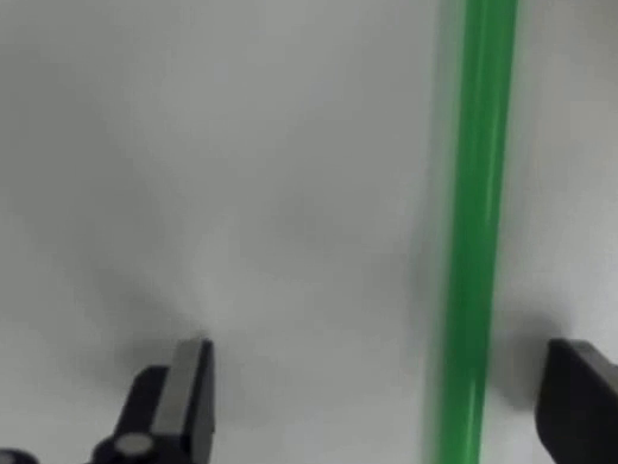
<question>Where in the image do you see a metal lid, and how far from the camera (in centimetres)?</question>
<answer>No metal lid in view</answer>
<question>How far into the scene is the surface at (449,258), counting from the camera? Give it in centimetres. A rough figure will do. Leave out the unit.</question>
<answer>16</answer>
<question>What distance is the green straw @ (479,211) from the camera at? Give it in centimetres. A rough figure will do. Leave out the unit.</question>
<answer>15</answer>
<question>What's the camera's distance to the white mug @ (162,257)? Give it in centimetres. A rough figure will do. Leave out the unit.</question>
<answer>Not in view</answer>
